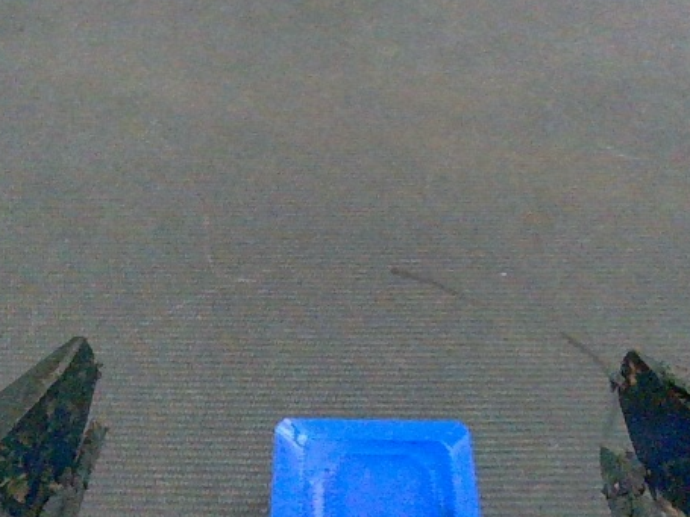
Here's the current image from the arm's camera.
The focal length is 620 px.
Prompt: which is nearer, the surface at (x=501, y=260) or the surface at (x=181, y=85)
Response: The surface at (x=501, y=260).

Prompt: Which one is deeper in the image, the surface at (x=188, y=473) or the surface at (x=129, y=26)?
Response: The surface at (x=129, y=26).

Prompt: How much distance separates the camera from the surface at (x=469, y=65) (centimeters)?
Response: 34.4 centimetres.

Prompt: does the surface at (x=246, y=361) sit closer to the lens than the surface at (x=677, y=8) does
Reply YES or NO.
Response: YES.

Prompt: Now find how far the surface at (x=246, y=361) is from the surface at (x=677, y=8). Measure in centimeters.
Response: 35.6 centimetres.

